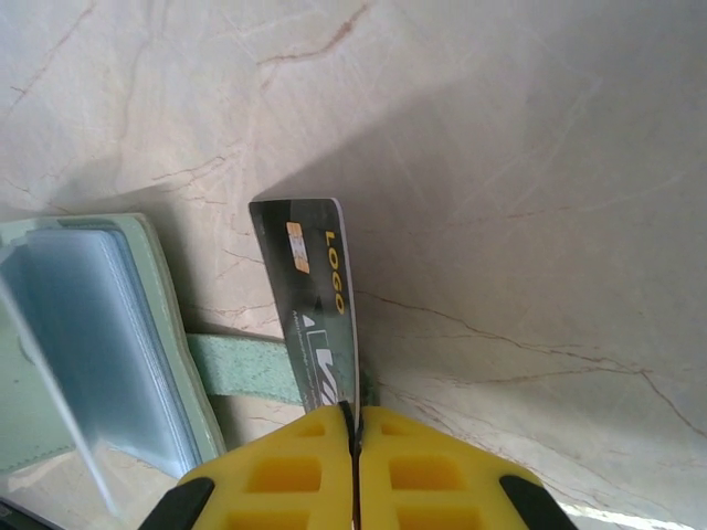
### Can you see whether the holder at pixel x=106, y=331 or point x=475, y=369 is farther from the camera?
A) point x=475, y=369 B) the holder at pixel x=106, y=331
B

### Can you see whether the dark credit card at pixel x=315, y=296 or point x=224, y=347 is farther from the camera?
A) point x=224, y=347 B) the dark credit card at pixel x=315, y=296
A

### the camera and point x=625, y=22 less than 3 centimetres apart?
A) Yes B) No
B

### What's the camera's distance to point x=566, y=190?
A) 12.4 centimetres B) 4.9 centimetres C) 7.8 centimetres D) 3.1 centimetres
C

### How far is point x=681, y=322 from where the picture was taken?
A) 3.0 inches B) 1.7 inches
A

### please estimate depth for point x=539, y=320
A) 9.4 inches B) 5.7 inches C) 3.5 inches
C

